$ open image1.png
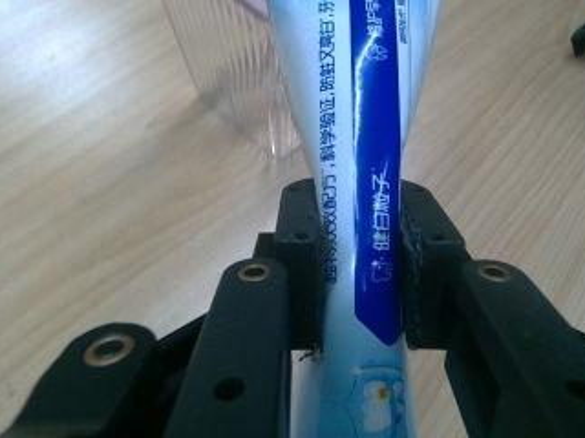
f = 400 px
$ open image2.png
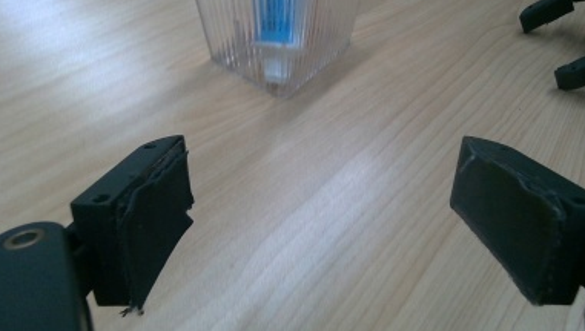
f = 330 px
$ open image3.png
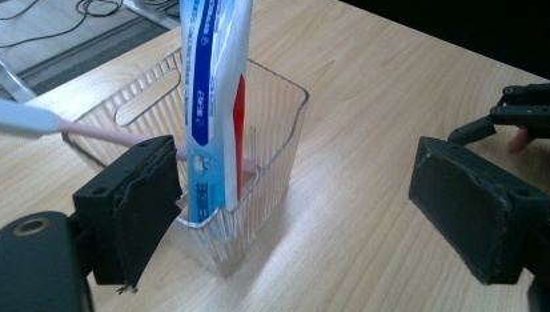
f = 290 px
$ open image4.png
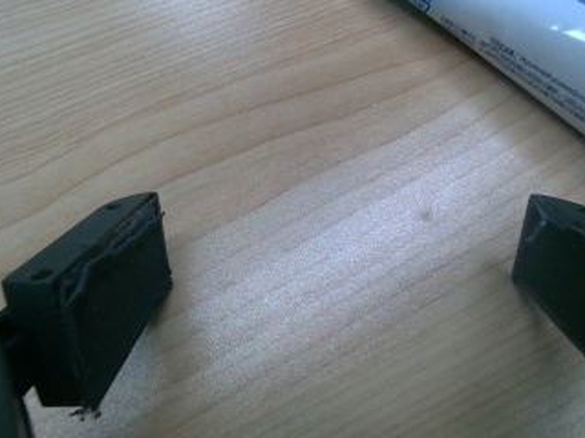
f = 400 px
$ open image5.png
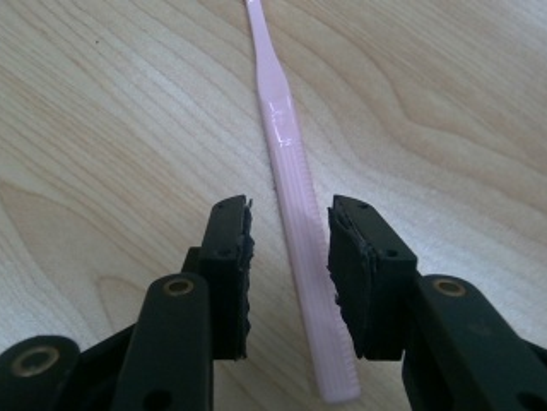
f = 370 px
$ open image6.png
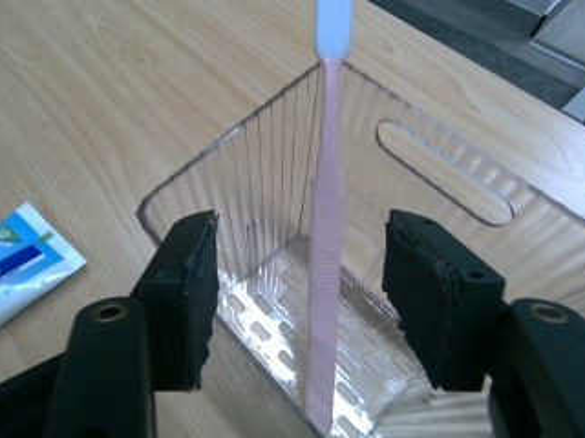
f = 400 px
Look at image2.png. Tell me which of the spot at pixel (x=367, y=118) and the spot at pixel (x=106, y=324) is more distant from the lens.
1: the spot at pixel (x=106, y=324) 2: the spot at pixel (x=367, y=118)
2

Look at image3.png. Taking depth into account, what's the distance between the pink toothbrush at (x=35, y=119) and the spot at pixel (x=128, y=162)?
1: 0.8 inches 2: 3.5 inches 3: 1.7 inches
2

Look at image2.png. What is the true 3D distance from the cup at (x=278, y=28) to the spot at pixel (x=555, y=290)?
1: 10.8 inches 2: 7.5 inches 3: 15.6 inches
2

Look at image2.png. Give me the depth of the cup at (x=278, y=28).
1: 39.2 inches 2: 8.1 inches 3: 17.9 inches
2

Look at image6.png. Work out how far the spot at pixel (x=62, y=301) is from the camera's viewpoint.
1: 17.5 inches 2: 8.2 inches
2

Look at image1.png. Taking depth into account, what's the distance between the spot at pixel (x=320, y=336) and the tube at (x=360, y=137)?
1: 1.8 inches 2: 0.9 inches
1

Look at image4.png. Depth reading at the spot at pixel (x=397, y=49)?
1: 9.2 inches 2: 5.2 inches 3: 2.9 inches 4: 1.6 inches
2

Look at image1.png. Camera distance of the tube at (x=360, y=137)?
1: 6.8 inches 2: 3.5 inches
2

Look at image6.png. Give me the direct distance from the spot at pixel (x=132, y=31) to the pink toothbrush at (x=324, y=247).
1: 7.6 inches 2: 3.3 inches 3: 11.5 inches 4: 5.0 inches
3

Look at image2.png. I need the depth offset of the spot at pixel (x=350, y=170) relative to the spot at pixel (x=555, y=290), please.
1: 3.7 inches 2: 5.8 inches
2

